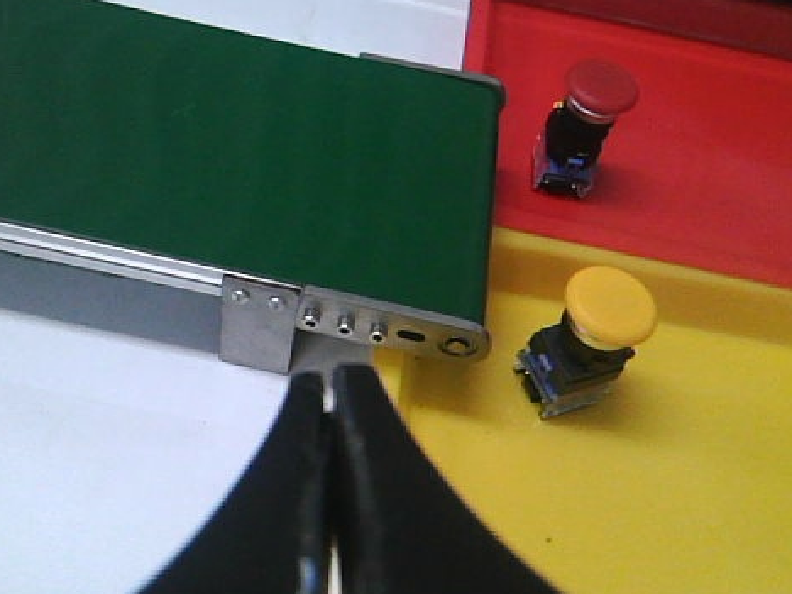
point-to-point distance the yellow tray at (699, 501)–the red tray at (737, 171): 22 cm
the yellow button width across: 4 cm
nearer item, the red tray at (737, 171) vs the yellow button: The yellow button
